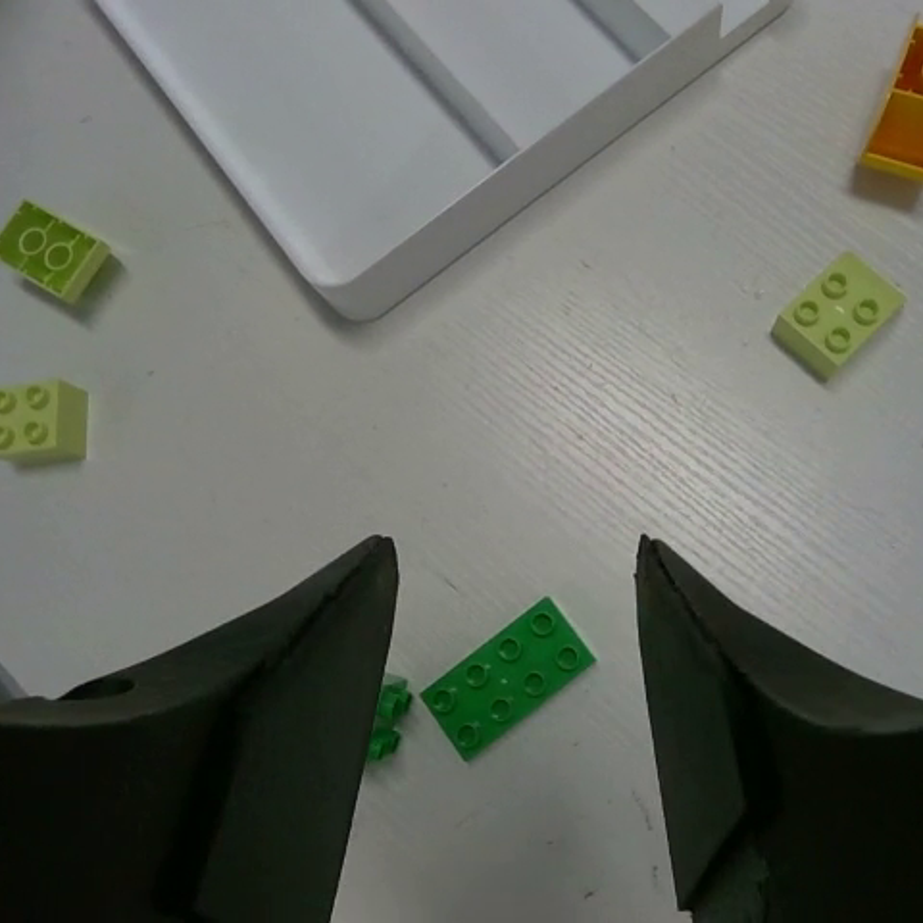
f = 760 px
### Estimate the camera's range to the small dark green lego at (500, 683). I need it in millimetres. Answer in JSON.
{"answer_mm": 290}

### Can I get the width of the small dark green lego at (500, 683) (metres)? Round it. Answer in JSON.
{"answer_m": 0.03}

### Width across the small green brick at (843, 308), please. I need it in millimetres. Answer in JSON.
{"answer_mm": 31}

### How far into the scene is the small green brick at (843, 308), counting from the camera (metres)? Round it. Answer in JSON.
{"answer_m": 0.30}

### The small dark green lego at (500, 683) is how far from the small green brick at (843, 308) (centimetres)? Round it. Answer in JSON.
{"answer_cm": 20}

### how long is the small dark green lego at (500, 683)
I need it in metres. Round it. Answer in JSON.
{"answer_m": 0.06}

